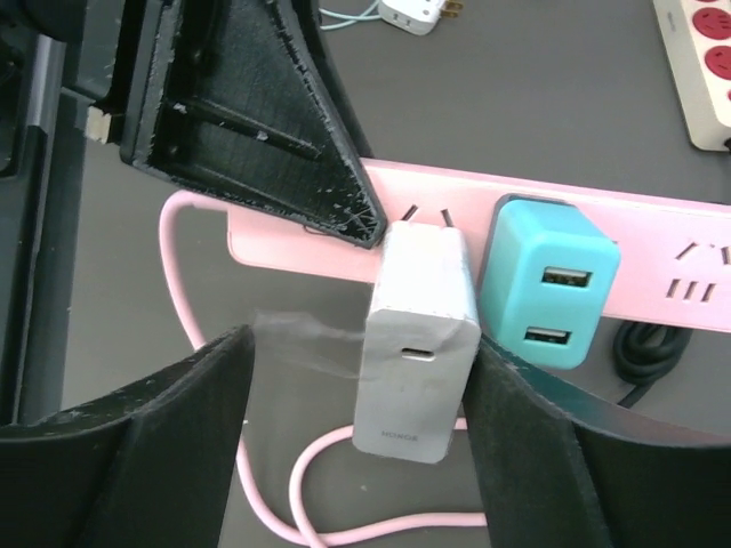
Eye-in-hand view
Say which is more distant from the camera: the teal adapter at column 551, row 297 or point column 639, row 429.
The teal adapter at column 551, row 297, it's more distant.
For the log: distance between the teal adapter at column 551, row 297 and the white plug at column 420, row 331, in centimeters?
It comes to 3.8 cm.
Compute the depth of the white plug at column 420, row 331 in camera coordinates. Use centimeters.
The depth is 11.2 cm.
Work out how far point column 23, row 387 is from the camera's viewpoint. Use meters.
Close to 0.304 m.
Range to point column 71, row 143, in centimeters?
I'd say 36.6 cm.
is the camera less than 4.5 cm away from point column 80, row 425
no
